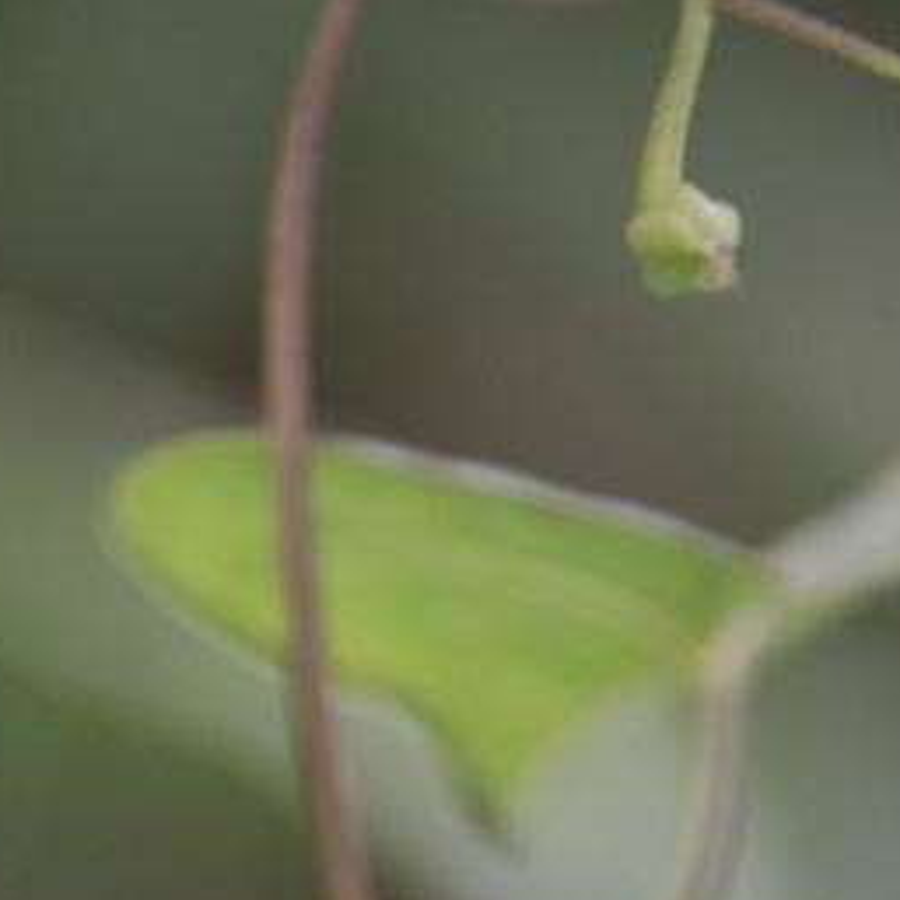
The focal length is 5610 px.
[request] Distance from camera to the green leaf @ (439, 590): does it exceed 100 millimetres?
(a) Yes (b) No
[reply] a
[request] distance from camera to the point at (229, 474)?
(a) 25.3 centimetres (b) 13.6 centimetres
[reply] a
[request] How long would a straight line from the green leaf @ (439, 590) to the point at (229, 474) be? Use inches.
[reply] 0.5 inches
